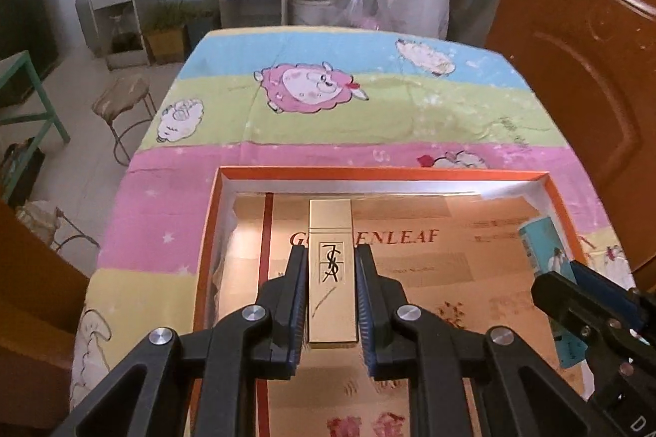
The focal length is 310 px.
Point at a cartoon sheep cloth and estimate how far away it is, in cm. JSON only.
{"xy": [295, 88], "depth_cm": 34.8}
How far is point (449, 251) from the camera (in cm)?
22.1
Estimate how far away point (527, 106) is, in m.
0.387
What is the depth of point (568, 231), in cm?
21.5
